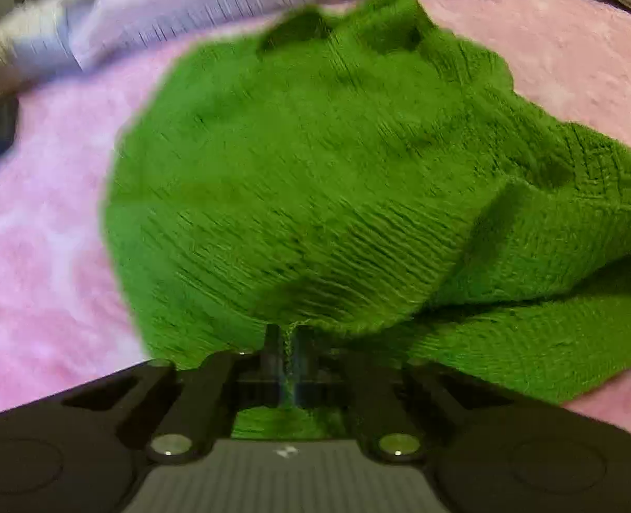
Query: Which one is closer to the lens, point (68,272) or point (45,351), in this image?
Result: The closer one is point (45,351).
Query: the depth at the pink bed cover at (10,272), in centimetres?
Result: It's about 25.7 cm away.
Query: how far point (77,424) from the pink bed cover at (10,272)
Answer in centimetres.
Result: approx 29.3 cm
Query: If I'm looking through this camera, how far away is point (408,235), in centimetres?
Result: I'd say 17.0 cm.
